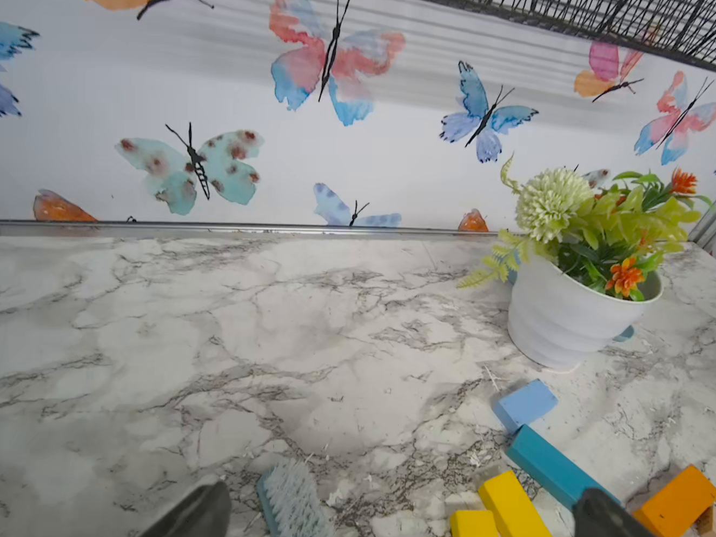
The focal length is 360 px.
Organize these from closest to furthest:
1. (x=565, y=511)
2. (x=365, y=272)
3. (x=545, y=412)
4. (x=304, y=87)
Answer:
(x=565, y=511), (x=545, y=412), (x=304, y=87), (x=365, y=272)

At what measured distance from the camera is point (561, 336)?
33.8 cm

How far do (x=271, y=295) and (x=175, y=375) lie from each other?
0.393 ft

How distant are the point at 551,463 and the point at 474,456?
0.210 ft

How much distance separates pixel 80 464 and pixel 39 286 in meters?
0.192

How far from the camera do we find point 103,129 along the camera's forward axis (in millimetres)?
412

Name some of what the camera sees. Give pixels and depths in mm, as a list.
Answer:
- pale-teal brush [299, 521]: 239 mm

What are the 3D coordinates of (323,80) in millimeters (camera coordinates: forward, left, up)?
(417, 35, 190)

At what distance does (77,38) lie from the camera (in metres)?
0.360

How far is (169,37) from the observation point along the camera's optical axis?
36.8cm

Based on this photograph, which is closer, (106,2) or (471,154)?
(106,2)

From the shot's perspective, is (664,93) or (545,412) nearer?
(545,412)

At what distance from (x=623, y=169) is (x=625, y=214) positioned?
382 mm

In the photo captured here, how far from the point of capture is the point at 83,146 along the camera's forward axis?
0.418 m

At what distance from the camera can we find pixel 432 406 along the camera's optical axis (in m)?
0.330

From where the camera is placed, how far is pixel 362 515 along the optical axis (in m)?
0.258

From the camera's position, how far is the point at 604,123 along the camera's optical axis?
0.515 m

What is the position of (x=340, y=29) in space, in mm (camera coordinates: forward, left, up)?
(389, 15, 225)
